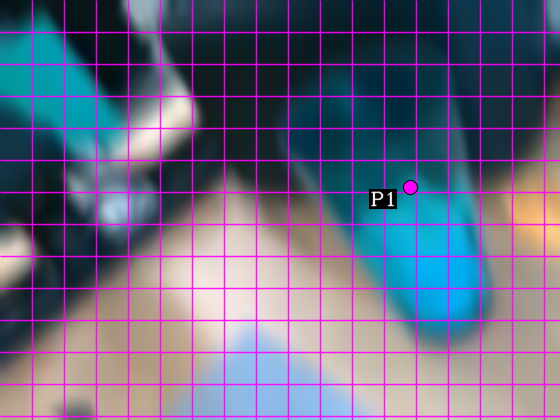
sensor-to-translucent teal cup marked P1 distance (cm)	36
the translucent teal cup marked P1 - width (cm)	8
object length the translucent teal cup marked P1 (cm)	16
